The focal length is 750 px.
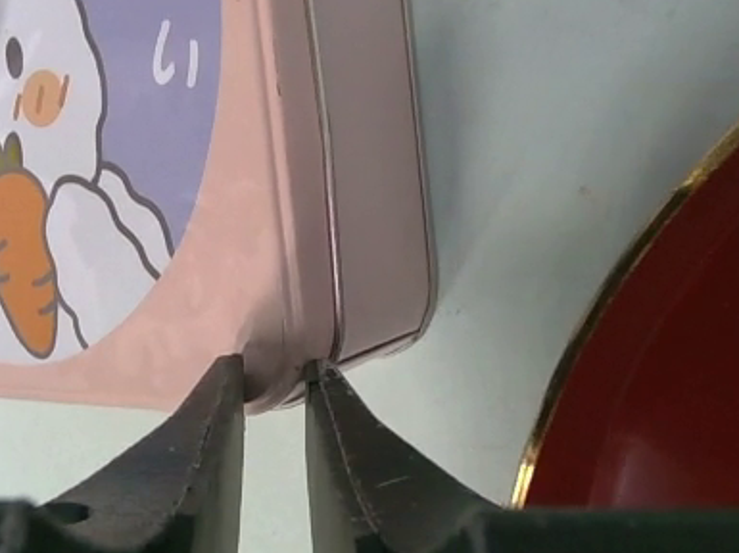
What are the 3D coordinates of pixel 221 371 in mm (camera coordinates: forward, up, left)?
(129, -17, 26)

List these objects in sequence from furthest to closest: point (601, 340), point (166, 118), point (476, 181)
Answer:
1. point (476, 181)
2. point (601, 340)
3. point (166, 118)

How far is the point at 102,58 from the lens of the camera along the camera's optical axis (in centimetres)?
13.8

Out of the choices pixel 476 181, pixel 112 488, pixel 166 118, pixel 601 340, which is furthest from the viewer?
pixel 476 181

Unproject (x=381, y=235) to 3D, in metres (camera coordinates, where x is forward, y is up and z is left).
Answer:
(0.141, 0.008, -0.002)

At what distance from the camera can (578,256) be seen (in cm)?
16.9

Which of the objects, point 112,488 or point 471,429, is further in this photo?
point 471,429

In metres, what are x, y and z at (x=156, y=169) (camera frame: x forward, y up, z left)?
(0.134, 0.020, 0.039)

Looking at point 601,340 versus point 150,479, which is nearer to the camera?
point 150,479

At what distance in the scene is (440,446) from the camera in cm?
19.2

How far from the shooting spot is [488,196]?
0.177 meters

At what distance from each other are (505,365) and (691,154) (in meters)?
0.060

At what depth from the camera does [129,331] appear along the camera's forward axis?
14.5 cm

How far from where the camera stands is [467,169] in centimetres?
17.9

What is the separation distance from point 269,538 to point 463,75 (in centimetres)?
14.4

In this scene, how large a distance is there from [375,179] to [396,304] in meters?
0.025

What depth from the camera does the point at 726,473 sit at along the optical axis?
157mm

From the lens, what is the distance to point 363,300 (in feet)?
0.451

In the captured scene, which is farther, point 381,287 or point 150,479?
point 381,287

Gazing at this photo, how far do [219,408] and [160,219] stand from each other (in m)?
0.042

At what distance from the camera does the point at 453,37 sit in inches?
6.93

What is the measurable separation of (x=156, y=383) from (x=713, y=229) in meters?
0.110

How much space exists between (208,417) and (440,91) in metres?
0.105
